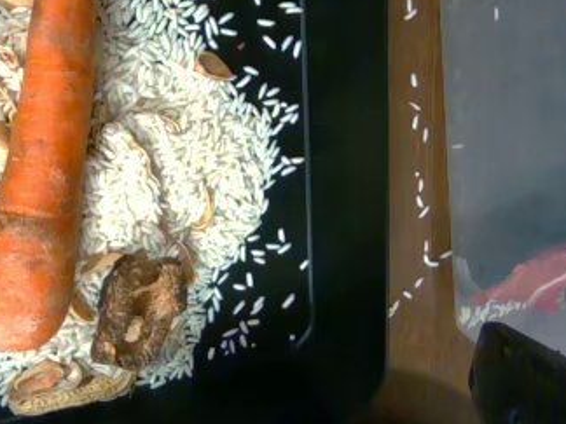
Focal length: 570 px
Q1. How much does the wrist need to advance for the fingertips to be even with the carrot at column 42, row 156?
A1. That'd be 3.5 inches.

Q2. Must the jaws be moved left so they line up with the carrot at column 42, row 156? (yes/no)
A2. Yes

